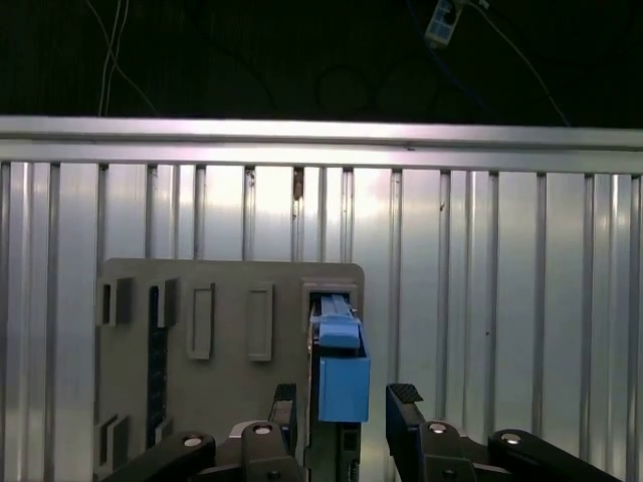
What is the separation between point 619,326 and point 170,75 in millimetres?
1225

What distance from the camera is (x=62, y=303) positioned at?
32.3cm

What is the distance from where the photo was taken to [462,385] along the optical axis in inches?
12.79

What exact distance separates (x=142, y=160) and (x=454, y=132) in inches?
10.06

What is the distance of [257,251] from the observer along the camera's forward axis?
0.324m

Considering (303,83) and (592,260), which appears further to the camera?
(303,83)

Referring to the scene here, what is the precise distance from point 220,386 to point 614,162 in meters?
0.367

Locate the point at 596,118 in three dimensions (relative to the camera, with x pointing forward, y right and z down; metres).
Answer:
(1.172, 0.824, -0.377)

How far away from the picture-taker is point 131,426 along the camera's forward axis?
12.26 inches

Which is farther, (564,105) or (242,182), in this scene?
(564,105)

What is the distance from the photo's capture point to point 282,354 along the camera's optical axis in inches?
12.28

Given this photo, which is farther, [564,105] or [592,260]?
[564,105]

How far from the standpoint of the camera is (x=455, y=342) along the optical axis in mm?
325

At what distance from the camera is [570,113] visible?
1171mm

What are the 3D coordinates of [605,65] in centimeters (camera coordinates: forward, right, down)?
(117.0, 85.0, -53.4)

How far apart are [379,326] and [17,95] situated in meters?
1.355

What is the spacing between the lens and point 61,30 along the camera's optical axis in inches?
45.88

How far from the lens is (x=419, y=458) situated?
10.4 centimetres

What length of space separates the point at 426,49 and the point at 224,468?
4.187ft

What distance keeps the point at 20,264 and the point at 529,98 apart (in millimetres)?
1291

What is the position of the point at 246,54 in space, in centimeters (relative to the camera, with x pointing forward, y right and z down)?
(116.3, -21.2, -56.0)
